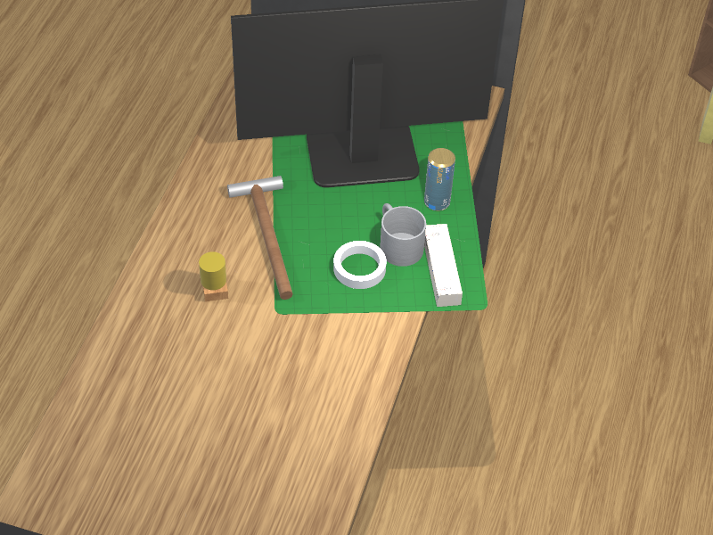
Give me the depth of the spot at pixel <262, 328>. In feet, please.
8.6
How far is the cylinder at <212, 270> away from the mug at <402, 234>? In feet, please.
1.3
What's the depth to the hammer at <266, 226>? In feet, please.
9.1
Check whether the distance from the camera to the spot at pixel <486, 513> exceeds 20 feet. Write 1 for yes and 0 for no.
0
